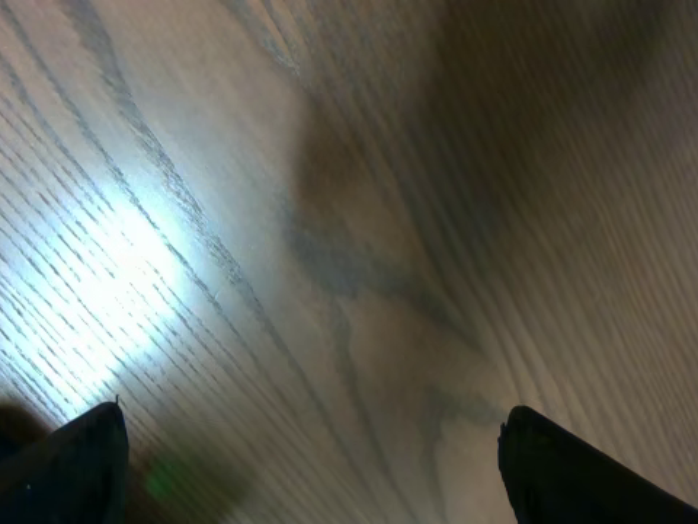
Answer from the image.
Estimate the real-world distance between pixel (93, 329) and pixel (659, 418).
(A) 158 mm (B) 294 mm (C) 1020 mm (D) 548 mm
B

Checking: how far is pixel (93, 329) from my camera right now?
(A) 428 mm (B) 203 mm
B

Please estimate how far pixel (93, 489) lies from pixel (191, 418).
(A) 421 mm (B) 150 mm (C) 251 mm
B

What's the distance to pixel (134, 34) from the camera position?
(A) 101 mm (B) 58 mm (C) 176 mm (D) 307 mm
C

Let me know the depth of pixel (189, 22).
(A) 275 mm (B) 425 mm (C) 178 mm
C

depth check: pixel (93, 489) vs pixel (191, 418), which is farther
(A) pixel (191, 418) (B) pixel (93, 489)
A

Depth estimate for pixel (659, 418), please.
(A) 266 mm (B) 391 mm
A

